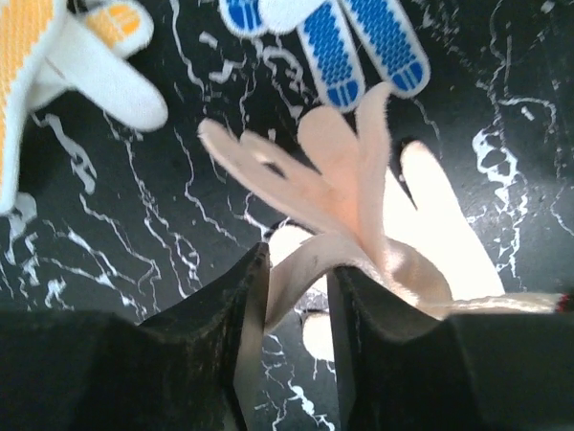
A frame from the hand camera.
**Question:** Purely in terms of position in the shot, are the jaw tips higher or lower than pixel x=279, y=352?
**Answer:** Higher.

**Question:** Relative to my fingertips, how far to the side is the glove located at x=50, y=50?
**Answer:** Left: 13.1 centimeters.

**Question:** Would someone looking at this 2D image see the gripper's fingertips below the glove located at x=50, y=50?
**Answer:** Yes.

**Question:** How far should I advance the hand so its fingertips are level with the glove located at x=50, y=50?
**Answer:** Approximately 10.5 centimeters.

